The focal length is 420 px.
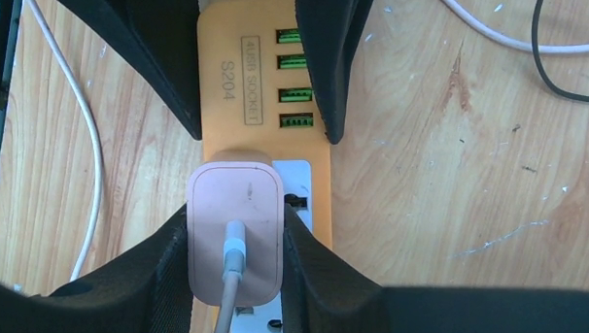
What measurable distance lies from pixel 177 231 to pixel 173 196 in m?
0.084

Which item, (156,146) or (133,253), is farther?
(156,146)

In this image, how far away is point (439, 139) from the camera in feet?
0.618

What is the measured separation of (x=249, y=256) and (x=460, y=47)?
0.428ft

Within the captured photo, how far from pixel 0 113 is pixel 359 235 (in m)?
0.182

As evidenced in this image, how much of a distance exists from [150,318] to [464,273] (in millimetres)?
154

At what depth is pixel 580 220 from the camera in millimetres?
192

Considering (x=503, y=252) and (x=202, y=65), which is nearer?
(x=202, y=65)

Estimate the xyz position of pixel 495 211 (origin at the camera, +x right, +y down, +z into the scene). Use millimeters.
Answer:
(87, 19, 192)

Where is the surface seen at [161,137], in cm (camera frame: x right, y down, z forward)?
(-6.2, -1.4, 18.9)

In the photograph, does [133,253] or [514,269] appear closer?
[133,253]

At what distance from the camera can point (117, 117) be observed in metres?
0.188

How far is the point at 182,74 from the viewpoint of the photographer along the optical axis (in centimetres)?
14.5

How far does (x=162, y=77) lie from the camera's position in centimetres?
13.3

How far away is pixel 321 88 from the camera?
13.1 centimetres

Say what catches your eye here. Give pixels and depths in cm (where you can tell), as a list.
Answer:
- black cable (538, 60)
- pink plug (236, 201): 11.7 cm

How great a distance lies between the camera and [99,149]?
0.619 ft

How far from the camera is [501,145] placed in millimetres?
188
